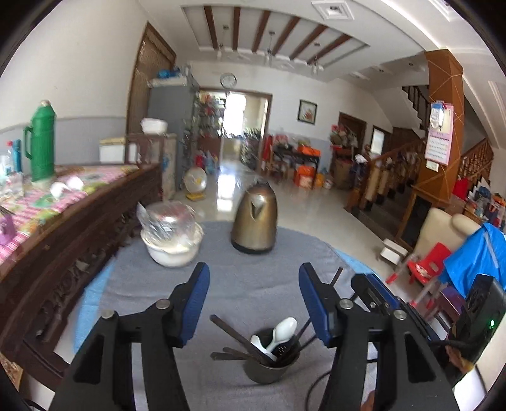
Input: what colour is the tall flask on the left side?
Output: green
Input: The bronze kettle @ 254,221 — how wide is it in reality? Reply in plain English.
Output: The bronze kettle @ 254,221 is roughly 0.140 meters across.
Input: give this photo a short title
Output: robot gripper over a household table
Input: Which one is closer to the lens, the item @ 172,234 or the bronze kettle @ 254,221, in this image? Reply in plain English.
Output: Of the two, the item @ 172,234 and the bronze kettle @ 254,221, the one nearest the camera is the item @ 172,234.
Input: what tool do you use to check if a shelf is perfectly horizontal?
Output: a spirit level
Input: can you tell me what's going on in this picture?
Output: black gripper fingers with blue parts reach over a cloth-covered table holding a kettle, a bowl and a cup of utensils, with a big tiled room and a staircase behind.
